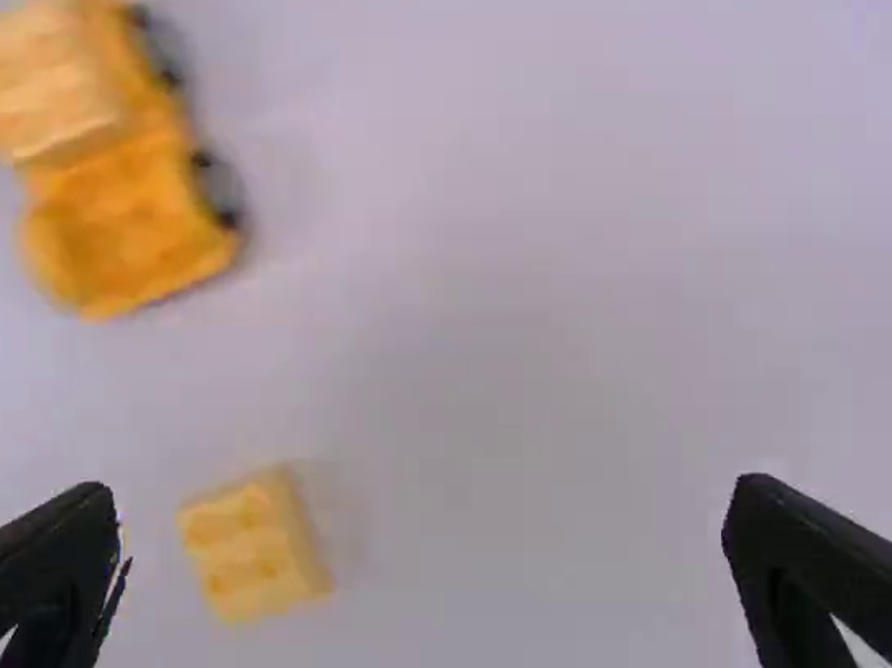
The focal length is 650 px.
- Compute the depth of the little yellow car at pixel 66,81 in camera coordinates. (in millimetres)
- Looks like 176 mm.
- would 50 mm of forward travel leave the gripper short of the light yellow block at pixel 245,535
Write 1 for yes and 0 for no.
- 1
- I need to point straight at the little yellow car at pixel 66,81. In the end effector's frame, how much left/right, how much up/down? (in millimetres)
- You'd move 99 mm left and 46 mm up.
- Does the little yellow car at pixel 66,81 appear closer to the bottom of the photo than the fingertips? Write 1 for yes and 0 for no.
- 0.
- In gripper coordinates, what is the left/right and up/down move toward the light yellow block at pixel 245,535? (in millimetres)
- Move 55 mm left and 85 mm down.
